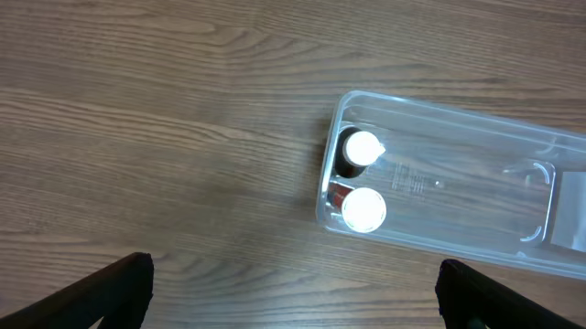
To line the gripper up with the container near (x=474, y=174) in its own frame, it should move 22.9 centimetres right and 10.3 centimetres down.
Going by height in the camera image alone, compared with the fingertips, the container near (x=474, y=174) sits higher.
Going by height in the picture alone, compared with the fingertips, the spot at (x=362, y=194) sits higher.
